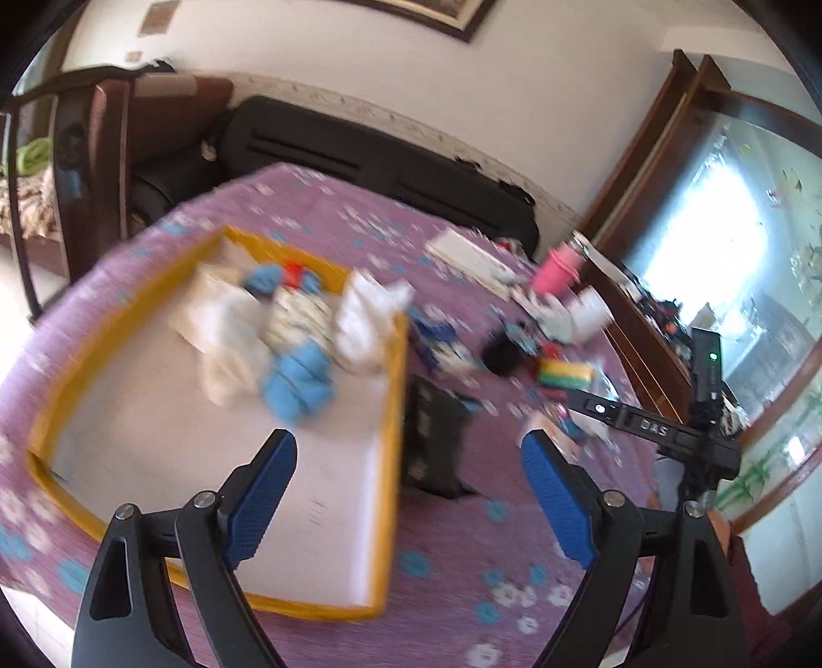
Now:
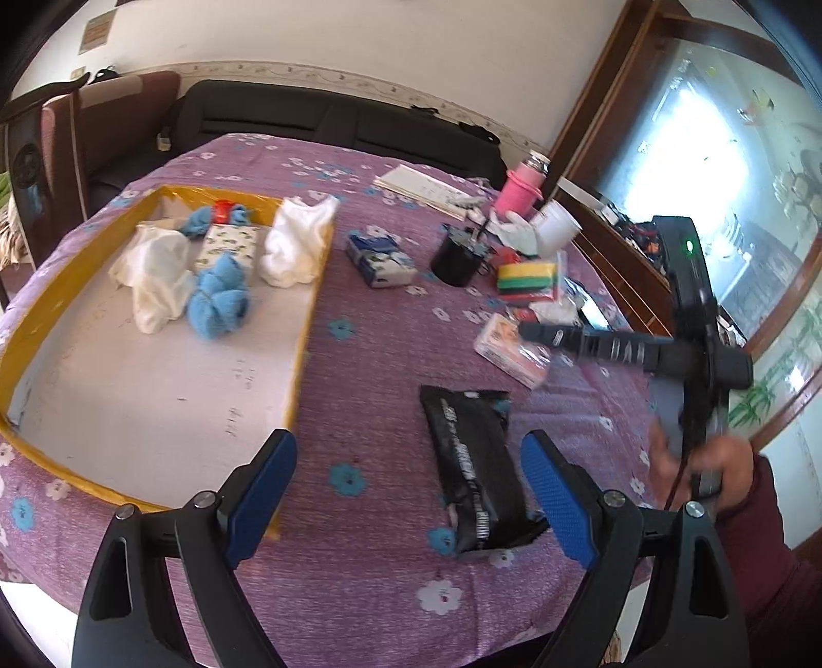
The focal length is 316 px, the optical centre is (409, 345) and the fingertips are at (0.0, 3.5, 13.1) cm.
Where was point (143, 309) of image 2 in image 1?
[214, 379]
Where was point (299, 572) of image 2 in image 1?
[379, 642]
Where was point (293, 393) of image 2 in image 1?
[377, 492]
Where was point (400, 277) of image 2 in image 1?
[458, 369]
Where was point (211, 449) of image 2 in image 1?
[297, 539]
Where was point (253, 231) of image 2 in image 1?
[326, 305]
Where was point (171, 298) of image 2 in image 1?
[247, 373]
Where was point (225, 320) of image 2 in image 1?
[311, 412]
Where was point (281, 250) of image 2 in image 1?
[357, 334]
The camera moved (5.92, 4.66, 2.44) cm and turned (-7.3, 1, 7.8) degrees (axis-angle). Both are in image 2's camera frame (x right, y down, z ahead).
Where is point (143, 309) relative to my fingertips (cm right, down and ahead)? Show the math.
In image 1: (214, 379)
Lens distortion: too large to triangulate
Depth by eye ≈ 17.2 cm
Right of the camera ≈ -19.8 cm
Down from the camera ≈ -2.7 cm
Offset = (right, down, depth) - fingertips = (-19.8, -2.7, 17.2) - (0.0, 3.5, 13.1) = (-19.8, -6.2, 4.1) cm
Would closing now pinch that exact spot? no
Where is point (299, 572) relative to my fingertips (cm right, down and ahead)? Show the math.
In image 1: (379, 642)
Lens distortion: too large to triangulate
Depth by eye ≈ 12.6 cm
Right of the camera ≈ -5.7 cm
Down from the camera ≈ 11.8 cm
Offset = (right, down, depth) - fingertips = (-5.7, 11.8, 12.6) - (0.0, 3.5, 13.1) = (-5.7, 8.3, -0.5) cm
Would closing now pinch that exact spot? no
